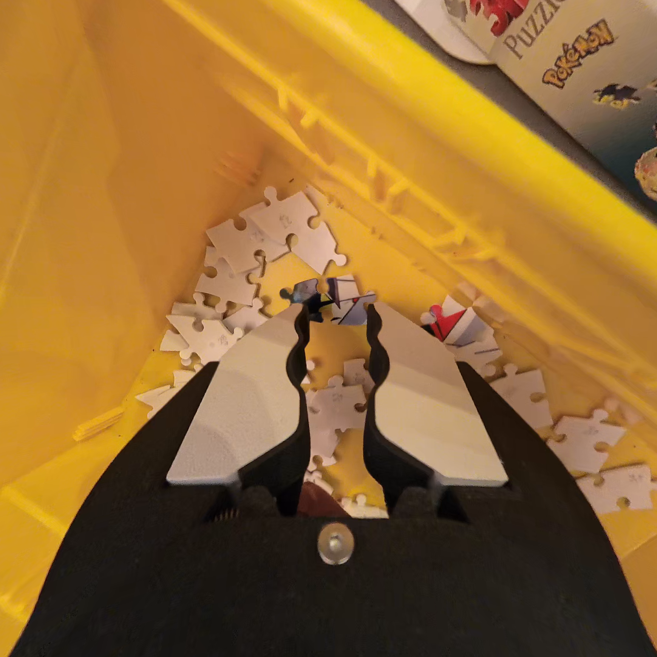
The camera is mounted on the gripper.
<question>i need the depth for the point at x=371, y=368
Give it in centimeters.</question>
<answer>Approximately 10.8 cm.</answer>
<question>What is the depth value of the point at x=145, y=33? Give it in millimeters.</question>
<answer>73 mm.</answer>
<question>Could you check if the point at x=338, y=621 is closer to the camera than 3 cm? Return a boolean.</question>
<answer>false</answer>
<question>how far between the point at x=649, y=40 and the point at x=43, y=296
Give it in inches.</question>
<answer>Around 7.1 in.</answer>
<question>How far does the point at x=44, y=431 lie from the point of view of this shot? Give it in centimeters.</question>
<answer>The point at x=44, y=431 sits about 14.0 cm away.</answer>
